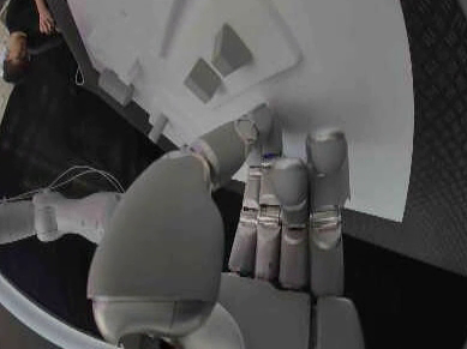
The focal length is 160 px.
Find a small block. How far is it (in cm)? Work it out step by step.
Position in the image: (203, 82)
Opposite edges: (192, 70), (214, 91)
Span in pixels = √((214 - 192)² + (91 - 70)²) = 30 px
Physical span ≈ 1.9 cm
Distance = focal length × physical span / span in pixels = 160 × 1.9 / 30 = 10.1 cm
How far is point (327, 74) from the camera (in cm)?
7.1
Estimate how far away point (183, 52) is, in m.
0.111
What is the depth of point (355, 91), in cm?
6.6
